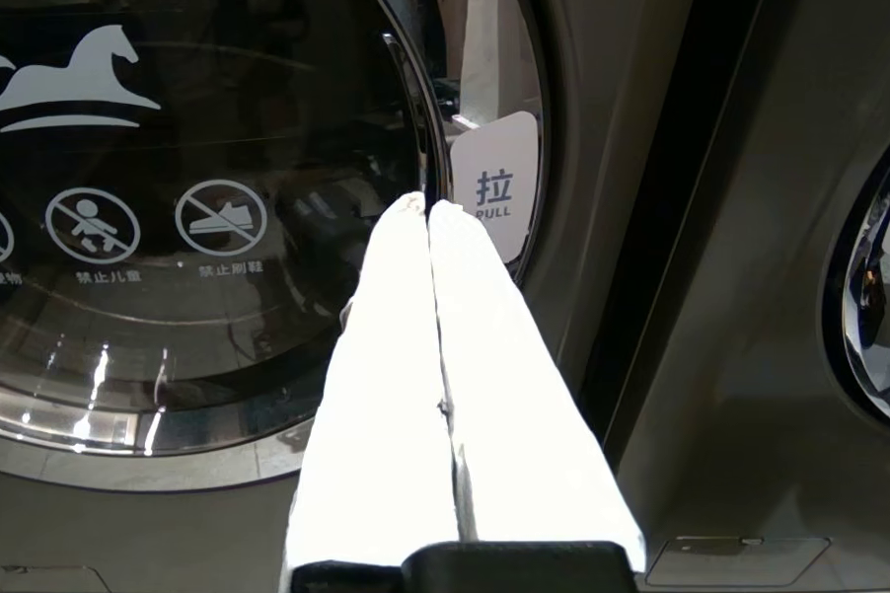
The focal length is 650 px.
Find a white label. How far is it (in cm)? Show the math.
Position in the image: (496, 149)
Opposite edges: (455, 187), (535, 187)
Span in pixels = 535 - 455 = 80 px
Real span ~ 4.7 cm
Depth = focal length * real span / span in pixels = 650 * 4.7 / 80 = 38.2 cm
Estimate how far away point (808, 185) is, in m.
0.380
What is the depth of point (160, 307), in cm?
43.2
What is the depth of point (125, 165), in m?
0.365
